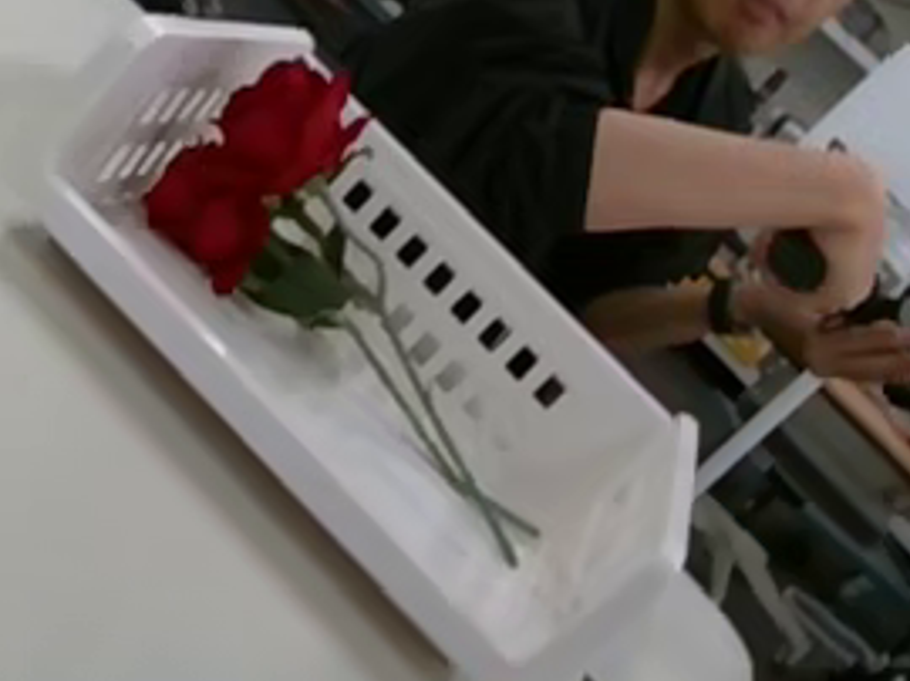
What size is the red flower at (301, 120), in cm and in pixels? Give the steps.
True size ≈ 7.6 cm
Edge pixels: (236, 166), (349, 87)
Apparent size = sqrt((349 - 236)^2 + (166 - 87)^2) = 138 px
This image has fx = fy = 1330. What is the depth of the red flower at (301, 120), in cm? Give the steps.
Depth = focal length * true size / apparent size = 1330 * 7.6 / 138 = 73.2 cm
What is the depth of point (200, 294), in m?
0.723
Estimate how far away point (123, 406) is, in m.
0.596
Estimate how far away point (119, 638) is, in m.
0.474
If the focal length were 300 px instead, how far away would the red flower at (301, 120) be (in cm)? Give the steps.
Depth = focal length * true size / apparent size = 300 * 7.6 / 138 = 16.5 cm
